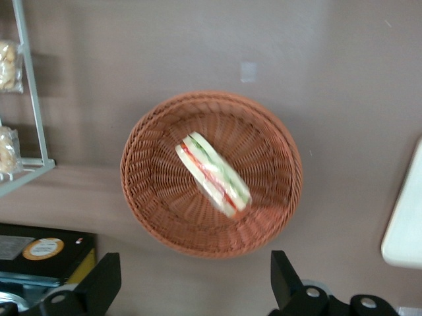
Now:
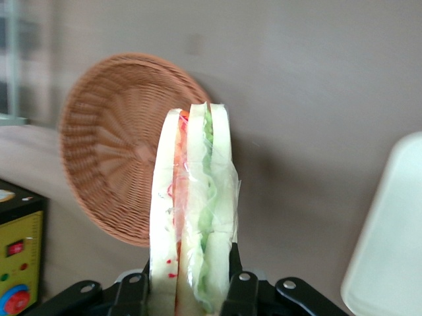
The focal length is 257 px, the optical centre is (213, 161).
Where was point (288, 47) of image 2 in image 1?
[336, 70]
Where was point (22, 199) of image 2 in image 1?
[76, 243]
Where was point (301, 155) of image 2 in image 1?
[349, 157]
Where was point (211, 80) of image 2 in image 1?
[267, 103]
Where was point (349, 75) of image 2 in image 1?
[385, 90]
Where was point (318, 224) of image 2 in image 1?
[363, 206]
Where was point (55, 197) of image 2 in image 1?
[102, 231]
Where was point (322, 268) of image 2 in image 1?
[366, 237]
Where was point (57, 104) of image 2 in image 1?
[94, 140]
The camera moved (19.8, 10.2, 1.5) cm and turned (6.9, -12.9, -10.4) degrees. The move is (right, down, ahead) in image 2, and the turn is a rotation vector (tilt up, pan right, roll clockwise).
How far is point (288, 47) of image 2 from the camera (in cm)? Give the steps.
In image 1: (336, 70)
Lens distortion: small
Without the rotation = (336, 70) rotated by (-6.9, 12.9, 10.4) degrees = (426, 124)
Disparity in x = 426 - 288 = 138 px
Pixels from centre = 426 - 213 = 213 px
Depth = (focal length * move right - pixels from centre * move ahead) / disparity = (257 * 19.8 - 213 * 1.5) / 138 = (5088.6 - 319.5) / 138 = 4769.1 / 138 = 34.6 cm
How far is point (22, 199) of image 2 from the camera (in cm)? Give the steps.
In image 1: (76, 243)
Lens distortion: small
Without the rotation = (76, 243) rotated by (-6.9, 12.9, 10.4) degrees = (125, 249)
Disparity in x = 125 - 22 = 103 px
Pixels from centre = 125 - 213 = -88 px
Depth = (focal length * move right - pixels from centre * move ahead) / disparity = (257 * 19.8 - (-88) * 1.5) / 103 = (5088.6 - (-132)) / 103 = 5220.6 / 103 = 50.7 cm
